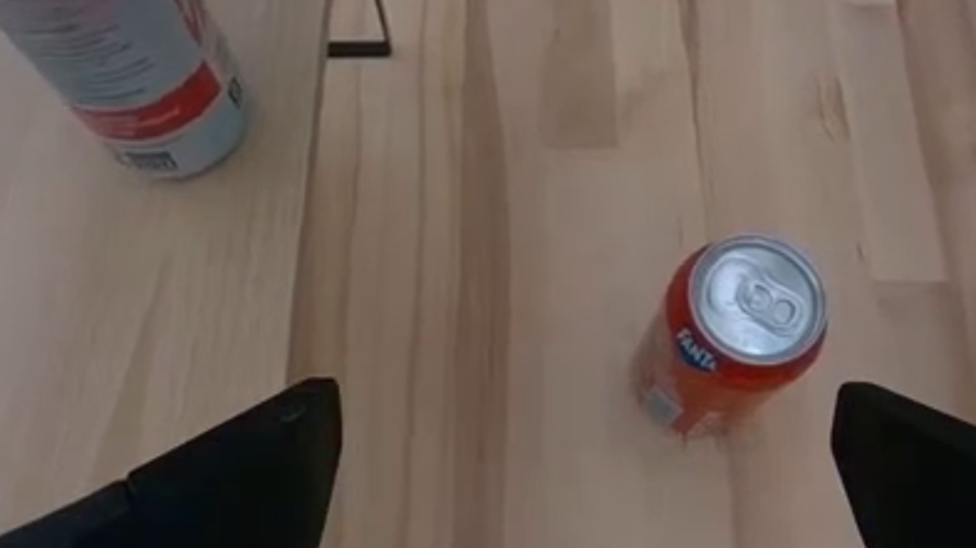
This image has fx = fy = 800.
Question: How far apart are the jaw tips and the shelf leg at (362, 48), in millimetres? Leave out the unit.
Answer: 439

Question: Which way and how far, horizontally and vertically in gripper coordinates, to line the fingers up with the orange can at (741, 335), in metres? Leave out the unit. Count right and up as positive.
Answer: [+0.074, -0.070]

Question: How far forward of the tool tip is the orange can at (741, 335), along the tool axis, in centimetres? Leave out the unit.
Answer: 18.8

